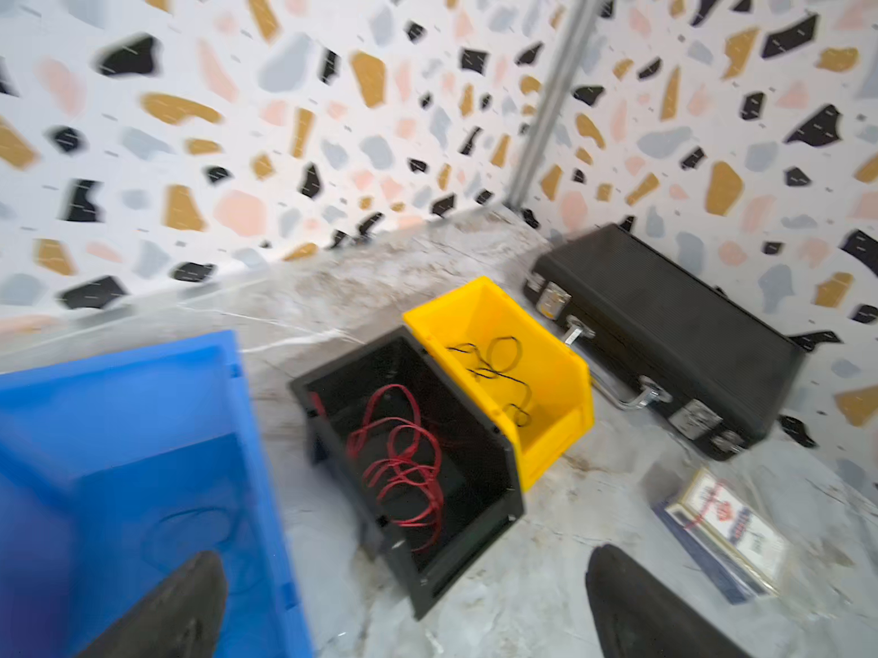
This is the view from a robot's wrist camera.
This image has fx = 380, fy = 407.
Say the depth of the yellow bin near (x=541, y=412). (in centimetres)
Depth: 39.4 cm.
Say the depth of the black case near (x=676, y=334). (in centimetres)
Depth: 43.5 cm.
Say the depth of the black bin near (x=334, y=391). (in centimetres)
Depth: 32.9 cm.
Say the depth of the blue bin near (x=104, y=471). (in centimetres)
Depth: 29.7 cm.
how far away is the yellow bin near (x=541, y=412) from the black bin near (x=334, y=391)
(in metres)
About 0.215 m, straight-line.
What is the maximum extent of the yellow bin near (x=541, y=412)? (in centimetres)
I'd put the yellow bin near (x=541, y=412) at 18.3 cm.
